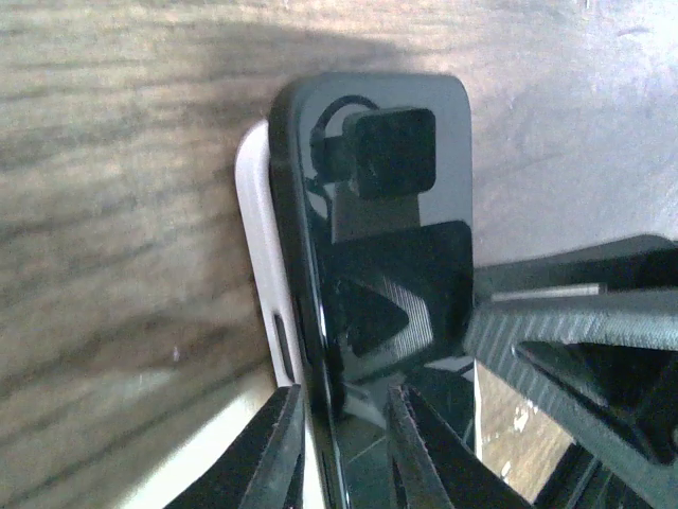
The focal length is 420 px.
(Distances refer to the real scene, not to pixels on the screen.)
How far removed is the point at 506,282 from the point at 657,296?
4.6 centimetres

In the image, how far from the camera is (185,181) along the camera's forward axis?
8.8cm

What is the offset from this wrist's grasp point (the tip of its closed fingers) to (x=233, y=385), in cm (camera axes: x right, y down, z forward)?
(-2.7, -0.4, 0.6)

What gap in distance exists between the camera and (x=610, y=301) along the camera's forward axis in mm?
113

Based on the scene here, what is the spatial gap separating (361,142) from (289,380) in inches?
2.37

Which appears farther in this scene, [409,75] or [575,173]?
[575,173]

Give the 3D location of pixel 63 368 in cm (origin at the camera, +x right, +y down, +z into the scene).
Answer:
(-5.3, 2.1, 7.7)

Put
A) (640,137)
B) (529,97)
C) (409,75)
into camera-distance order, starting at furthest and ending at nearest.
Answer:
(640,137) → (529,97) → (409,75)

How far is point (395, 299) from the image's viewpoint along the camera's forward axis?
11.2cm

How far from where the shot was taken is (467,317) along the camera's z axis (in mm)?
137

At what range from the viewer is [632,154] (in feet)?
0.97

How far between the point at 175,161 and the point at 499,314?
3.73 inches

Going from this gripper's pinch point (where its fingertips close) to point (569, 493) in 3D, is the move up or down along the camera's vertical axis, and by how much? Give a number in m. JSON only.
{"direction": "down", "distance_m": 0.127}

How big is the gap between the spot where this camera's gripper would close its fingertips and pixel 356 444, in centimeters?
1.9

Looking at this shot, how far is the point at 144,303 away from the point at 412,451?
0.06 metres

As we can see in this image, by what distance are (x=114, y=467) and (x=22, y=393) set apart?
24mm

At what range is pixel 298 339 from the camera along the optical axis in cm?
9.8

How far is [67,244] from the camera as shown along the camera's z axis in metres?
0.07

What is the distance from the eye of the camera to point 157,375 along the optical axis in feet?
0.29

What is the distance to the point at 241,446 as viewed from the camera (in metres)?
0.06

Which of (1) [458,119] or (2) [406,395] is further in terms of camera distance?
(1) [458,119]

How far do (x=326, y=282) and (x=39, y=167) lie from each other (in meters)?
0.06

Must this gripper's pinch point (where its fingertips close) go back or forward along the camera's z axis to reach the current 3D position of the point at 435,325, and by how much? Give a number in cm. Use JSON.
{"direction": "forward", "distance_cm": 3.1}

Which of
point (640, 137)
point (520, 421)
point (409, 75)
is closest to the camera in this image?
point (409, 75)

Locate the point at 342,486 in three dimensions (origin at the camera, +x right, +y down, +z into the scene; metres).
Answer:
(0.000, 0.059, 0.106)

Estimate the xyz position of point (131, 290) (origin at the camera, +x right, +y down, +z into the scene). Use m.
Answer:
(-0.043, 0.006, 0.083)

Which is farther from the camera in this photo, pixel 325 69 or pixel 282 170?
pixel 325 69
